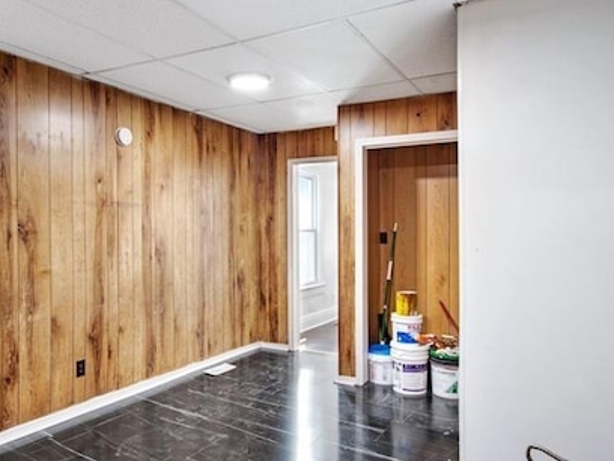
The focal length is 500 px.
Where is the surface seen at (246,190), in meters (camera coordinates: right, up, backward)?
(-0.68, 0.44, -5.42)

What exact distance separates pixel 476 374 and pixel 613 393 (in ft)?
1.72

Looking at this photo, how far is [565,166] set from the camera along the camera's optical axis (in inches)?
89.6

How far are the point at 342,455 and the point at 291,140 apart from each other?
135 inches

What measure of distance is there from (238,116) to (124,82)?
4.50ft

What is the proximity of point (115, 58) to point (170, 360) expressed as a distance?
2.55 m

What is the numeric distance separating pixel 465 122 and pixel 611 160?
612 millimetres

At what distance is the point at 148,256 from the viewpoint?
4.06 meters

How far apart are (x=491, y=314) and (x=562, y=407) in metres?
0.47

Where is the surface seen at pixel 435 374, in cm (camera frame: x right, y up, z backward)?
(101, -114, -410)

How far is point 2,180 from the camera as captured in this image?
289 cm

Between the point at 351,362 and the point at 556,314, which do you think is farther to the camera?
the point at 351,362

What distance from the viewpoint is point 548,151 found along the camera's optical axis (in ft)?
7.56

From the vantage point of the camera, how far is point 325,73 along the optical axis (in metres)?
3.43

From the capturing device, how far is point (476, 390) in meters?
2.42

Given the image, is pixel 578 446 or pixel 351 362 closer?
pixel 578 446

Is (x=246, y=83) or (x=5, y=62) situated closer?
(x=5, y=62)

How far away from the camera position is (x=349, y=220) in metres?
4.36

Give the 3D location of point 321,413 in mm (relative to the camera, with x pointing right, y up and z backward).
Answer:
(93, -1315, -3629)

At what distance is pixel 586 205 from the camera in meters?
2.24

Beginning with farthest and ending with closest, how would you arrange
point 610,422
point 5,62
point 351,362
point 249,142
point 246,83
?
point 249,142 > point 351,362 > point 246,83 > point 5,62 > point 610,422

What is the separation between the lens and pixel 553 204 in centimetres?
230

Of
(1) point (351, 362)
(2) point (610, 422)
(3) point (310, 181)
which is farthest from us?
(3) point (310, 181)
